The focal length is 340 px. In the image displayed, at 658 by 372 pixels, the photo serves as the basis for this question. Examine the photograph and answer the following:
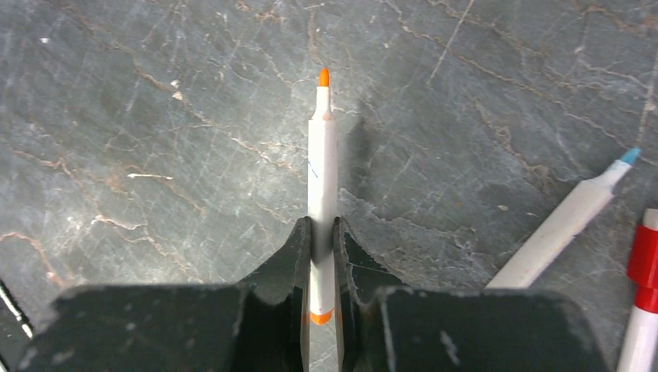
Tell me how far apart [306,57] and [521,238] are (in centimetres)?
13.6

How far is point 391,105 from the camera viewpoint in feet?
0.54

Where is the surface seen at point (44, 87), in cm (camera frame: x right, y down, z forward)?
(-19.0, -6.7, 22.3)

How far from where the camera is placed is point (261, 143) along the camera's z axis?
0.604ft

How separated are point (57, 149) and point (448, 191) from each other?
0.25 meters

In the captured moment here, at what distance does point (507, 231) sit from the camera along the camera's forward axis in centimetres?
15.5

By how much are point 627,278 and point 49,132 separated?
337 millimetres

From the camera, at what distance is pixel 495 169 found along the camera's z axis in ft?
0.50

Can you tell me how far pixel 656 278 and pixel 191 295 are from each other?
0.17 m

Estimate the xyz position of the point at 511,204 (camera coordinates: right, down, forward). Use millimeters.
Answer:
(85, 8, 153)

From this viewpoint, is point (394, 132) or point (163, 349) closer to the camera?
point (163, 349)

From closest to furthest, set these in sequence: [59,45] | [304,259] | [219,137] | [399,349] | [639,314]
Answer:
1. [399,349]
2. [304,259]
3. [639,314]
4. [219,137]
5. [59,45]

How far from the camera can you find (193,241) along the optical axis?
202mm

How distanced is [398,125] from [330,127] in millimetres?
43

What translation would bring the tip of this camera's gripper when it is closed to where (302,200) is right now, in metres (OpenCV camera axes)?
(-0.012, -0.010, 0.031)

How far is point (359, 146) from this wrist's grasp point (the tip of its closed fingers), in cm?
4.6

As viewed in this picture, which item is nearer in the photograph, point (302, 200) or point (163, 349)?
point (163, 349)

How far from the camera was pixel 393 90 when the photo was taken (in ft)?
0.53

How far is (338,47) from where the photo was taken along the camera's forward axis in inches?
6.61

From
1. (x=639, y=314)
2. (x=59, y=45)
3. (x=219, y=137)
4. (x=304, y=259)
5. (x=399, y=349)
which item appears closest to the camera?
(x=399, y=349)

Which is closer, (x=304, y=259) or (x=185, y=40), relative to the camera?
(x=304, y=259)

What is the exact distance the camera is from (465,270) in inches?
6.35

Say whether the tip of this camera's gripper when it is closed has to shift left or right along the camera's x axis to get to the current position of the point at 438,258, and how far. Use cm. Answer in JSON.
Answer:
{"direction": "right", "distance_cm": 5.6}

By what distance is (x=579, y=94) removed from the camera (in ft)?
0.47

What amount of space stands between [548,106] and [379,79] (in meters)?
0.08

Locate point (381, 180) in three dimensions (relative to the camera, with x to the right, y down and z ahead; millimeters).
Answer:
(27, -3, 168)

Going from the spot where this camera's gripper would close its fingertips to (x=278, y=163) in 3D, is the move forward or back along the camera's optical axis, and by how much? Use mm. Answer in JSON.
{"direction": "forward", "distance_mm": 33}
